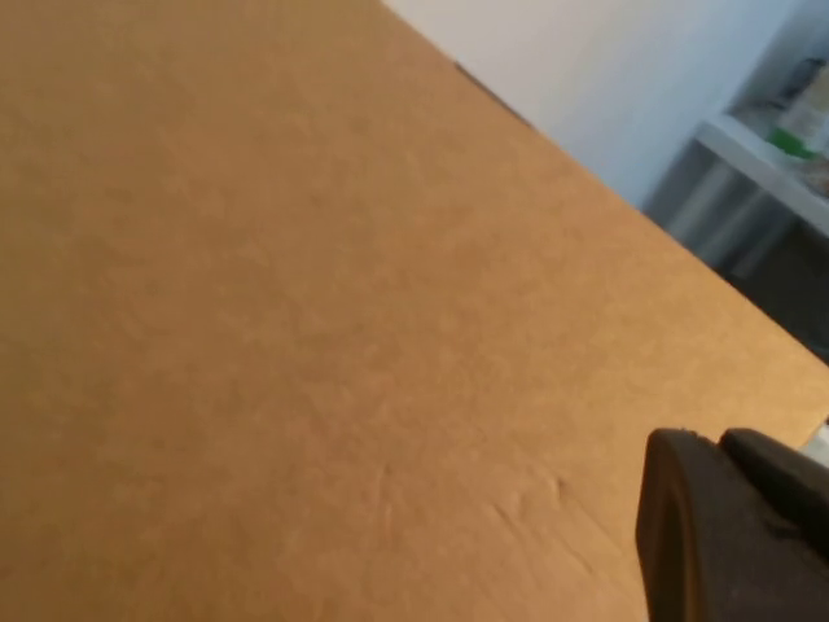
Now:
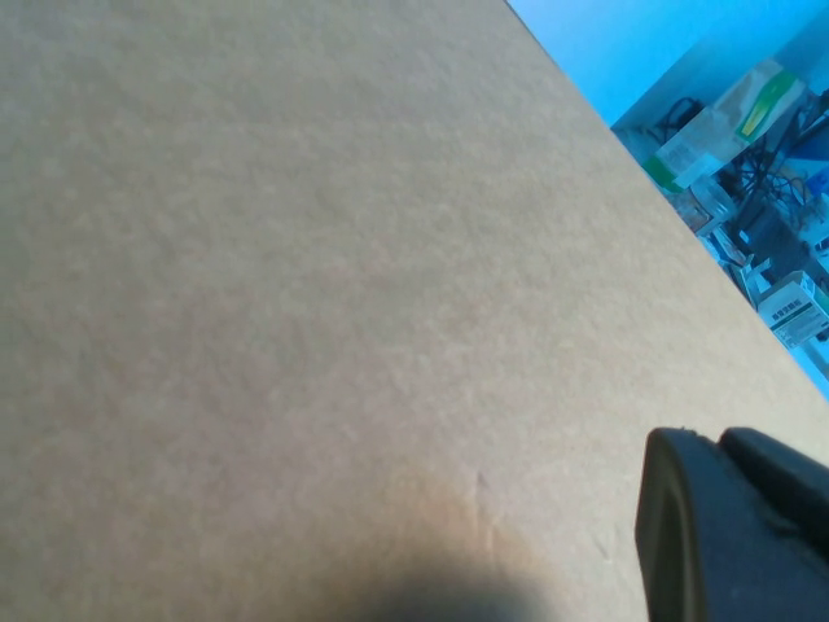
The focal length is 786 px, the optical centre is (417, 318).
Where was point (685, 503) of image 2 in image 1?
on the gripper
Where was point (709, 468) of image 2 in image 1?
on the gripper
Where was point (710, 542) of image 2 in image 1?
on the gripper
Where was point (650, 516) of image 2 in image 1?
on the gripper
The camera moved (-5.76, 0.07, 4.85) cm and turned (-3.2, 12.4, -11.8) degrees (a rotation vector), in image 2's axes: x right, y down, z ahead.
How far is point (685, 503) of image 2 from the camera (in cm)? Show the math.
Match in image 1: it moves with the camera, so can't triangulate
Estimated depth ≈ 9.5 cm
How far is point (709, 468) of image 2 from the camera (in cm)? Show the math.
Match in image 1: it moves with the camera, so can't triangulate
Estimated depth ≈ 10.2 cm
